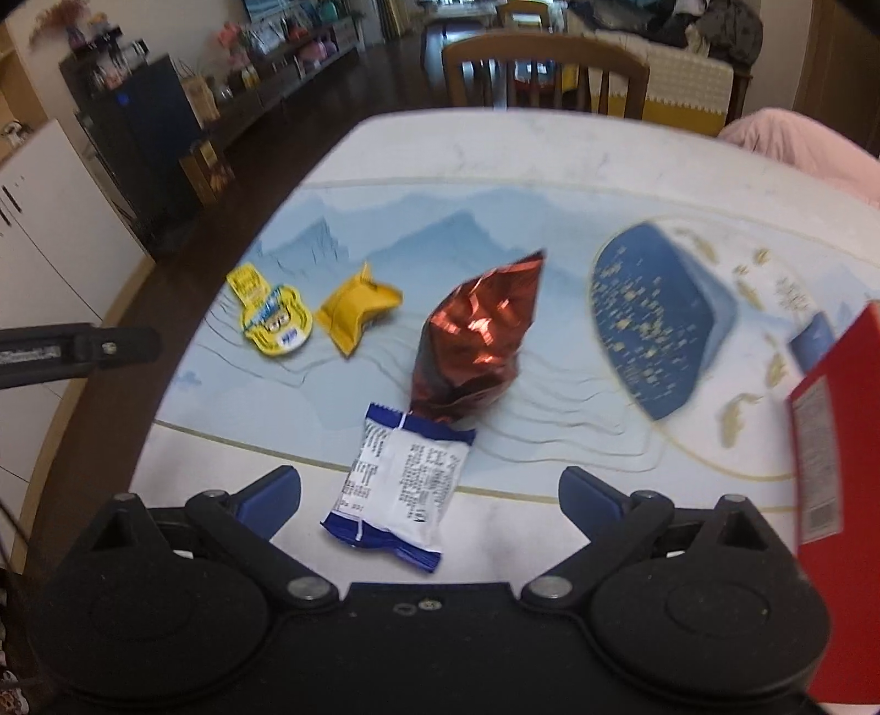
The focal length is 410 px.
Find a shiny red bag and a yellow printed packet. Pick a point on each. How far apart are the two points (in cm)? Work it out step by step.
Shiny red bag: at (475, 341), depth ≈ 19.5 cm
Yellow printed packet: at (273, 319), depth ≈ 28.9 cm
Offset in the image plane ≈ 14.2 cm
Depth offset = 28.9 − 19.5 = 9.4 cm
Total distance = √(offset in the image plane² + depth offset²) = √(14.2² + 9.4²) = 17.0 cm
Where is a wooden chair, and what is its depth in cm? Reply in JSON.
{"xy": [548, 48], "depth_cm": 63.5}
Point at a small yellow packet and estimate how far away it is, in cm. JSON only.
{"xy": [358, 313], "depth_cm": 26.4}
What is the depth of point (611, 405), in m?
0.23
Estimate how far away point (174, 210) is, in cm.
171.0
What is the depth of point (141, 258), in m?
1.55
